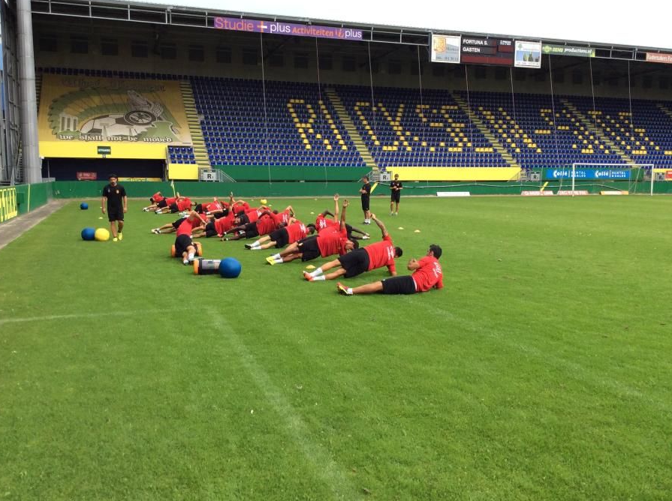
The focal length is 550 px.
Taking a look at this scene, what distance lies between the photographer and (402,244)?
46.7 feet

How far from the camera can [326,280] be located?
9486 mm

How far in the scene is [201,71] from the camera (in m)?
44.0

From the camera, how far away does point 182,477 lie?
3492mm

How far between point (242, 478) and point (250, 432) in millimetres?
596

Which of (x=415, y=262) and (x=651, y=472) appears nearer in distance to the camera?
(x=651, y=472)

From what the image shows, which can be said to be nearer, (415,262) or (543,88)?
(415,262)

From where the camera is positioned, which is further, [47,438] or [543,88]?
[543,88]

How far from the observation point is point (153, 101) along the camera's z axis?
41.4 metres

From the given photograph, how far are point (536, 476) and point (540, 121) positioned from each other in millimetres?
52401

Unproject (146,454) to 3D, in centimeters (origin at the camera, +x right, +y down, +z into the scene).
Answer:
(-129, 140, 375)

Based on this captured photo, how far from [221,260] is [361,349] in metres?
4.54

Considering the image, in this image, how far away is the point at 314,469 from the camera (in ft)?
11.9

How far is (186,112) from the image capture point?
41943mm

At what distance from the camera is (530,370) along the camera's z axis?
17.6 ft

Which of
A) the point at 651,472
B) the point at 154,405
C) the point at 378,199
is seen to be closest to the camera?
the point at 651,472

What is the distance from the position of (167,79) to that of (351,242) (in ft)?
122

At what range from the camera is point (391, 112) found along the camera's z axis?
156ft

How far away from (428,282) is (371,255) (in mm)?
1167

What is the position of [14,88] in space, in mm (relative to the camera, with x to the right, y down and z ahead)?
(-18171, -9191, 30910)

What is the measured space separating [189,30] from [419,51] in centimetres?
1743

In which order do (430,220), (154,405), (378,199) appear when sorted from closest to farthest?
1. (154,405)
2. (430,220)
3. (378,199)

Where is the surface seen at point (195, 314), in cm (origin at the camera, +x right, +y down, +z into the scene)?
(-187, 86, 733)
